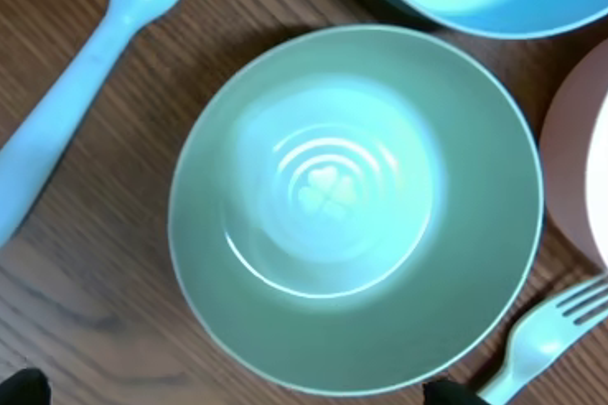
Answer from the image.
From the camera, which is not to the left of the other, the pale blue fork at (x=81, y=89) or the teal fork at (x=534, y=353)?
the teal fork
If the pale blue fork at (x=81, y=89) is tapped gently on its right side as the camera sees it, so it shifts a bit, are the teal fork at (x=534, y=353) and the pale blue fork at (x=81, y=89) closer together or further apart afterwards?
further apart
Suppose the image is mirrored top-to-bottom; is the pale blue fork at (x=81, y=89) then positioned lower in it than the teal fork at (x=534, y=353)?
yes
